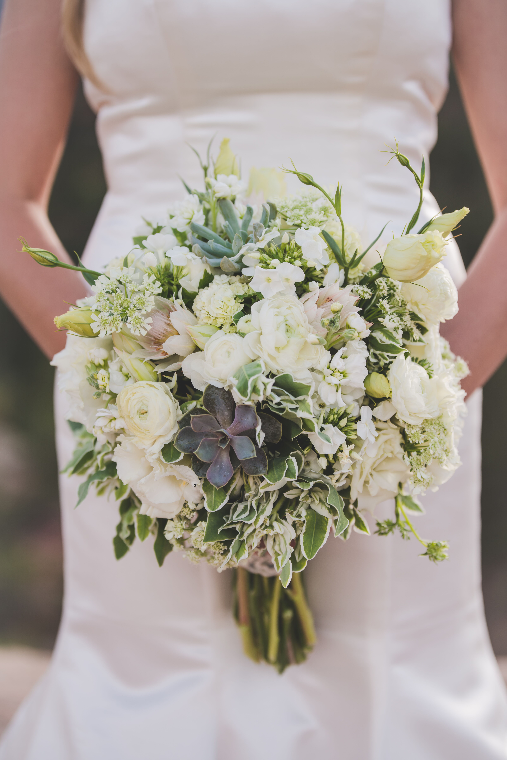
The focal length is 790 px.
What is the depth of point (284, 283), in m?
0.602
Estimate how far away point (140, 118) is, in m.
0.880
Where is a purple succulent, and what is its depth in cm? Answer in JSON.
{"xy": [223, 438], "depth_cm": 60.0}
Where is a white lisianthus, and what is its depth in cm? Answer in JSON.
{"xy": [156, 481], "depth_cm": 62.4}
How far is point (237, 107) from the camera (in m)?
0.857
